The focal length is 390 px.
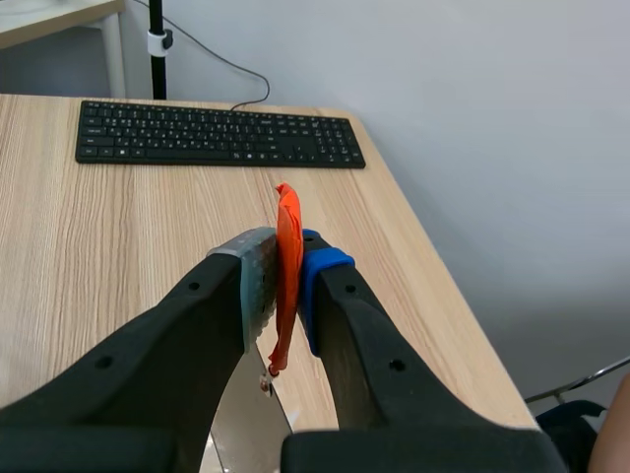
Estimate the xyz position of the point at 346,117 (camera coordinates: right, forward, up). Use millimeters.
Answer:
(49, 717, 217)

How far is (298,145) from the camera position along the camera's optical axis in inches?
24.01

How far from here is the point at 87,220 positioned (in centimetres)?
44.3

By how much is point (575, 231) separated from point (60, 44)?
3.462ft

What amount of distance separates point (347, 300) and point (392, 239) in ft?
1.560

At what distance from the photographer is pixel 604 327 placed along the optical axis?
2.603ft

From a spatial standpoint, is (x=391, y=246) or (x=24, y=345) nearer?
(x=24, y=345)

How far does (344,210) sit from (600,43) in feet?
1.356

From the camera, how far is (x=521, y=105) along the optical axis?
60.4 centimetres

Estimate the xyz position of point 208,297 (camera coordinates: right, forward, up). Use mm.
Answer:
(-25, 84, -14)

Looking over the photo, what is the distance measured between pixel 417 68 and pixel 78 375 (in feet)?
2.220

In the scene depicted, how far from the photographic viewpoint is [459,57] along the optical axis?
0.598 meters

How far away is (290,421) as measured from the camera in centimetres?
36.0

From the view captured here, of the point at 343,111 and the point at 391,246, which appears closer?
the point at 391,246

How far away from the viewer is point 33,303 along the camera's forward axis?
0.371 m

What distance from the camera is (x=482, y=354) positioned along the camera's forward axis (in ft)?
1.535

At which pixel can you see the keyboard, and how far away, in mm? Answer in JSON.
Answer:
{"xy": [217, 133], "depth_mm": 574}

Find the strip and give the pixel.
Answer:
(241, 425)

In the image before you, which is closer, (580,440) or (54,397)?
(54,397)
